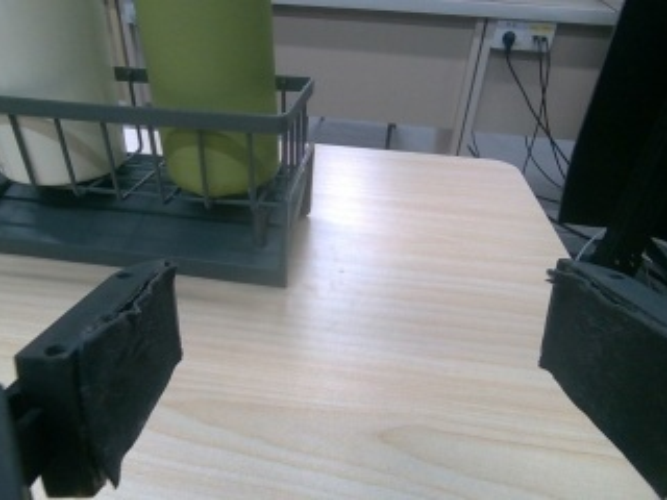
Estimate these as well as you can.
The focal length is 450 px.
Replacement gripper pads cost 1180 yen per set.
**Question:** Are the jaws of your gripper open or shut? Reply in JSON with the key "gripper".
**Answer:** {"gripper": "open"}

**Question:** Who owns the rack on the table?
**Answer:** Can't tell from the photo.

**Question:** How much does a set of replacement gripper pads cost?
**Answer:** 1180 yen

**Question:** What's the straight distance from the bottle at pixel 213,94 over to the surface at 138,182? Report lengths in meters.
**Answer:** 0.107 meters

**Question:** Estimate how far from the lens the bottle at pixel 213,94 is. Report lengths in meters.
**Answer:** 0.230 meters

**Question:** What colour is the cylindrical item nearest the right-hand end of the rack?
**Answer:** It is green.

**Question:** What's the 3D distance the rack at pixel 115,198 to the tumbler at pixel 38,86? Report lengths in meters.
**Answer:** 0.082 meters

